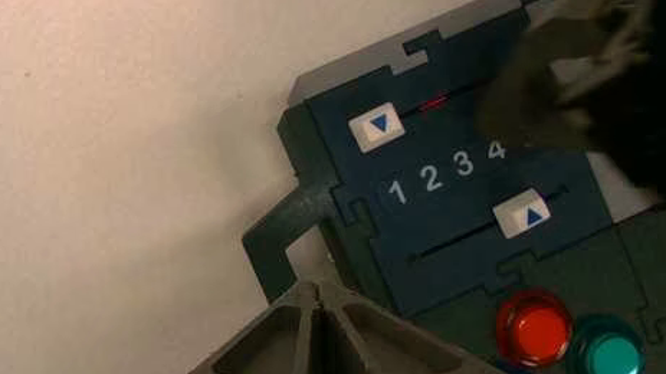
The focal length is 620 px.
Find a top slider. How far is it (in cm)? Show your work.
Location: (377, 127)
Opposite edges: (352, 139), (397, 116)
Span in pixels = sqrt((397 - 352)^2 + (139 - 116)^2) = 51 px
True span: about 2.1 cm
Depth = focal length * true span / span in pixels = 620 * 2.1 / 51 = 25.5 cm
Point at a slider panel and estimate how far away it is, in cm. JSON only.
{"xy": [453, 206], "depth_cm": 25.8}
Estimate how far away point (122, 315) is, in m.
0.340
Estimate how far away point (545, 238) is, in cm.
26.0
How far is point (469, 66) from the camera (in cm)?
25.8
